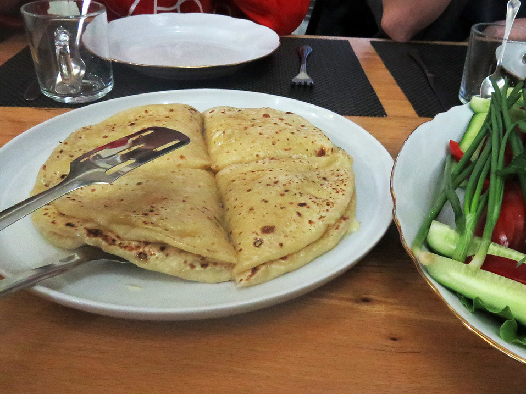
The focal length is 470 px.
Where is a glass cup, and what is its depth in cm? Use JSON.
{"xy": [69, 48], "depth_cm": 51.0}
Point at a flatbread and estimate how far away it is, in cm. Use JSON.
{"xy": [209, 196], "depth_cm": 35.8}
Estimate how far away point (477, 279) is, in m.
0.244
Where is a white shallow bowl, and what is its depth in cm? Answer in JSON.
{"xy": [188, 44], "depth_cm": 64.1}
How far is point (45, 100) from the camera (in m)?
0.501
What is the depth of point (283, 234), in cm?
31.6
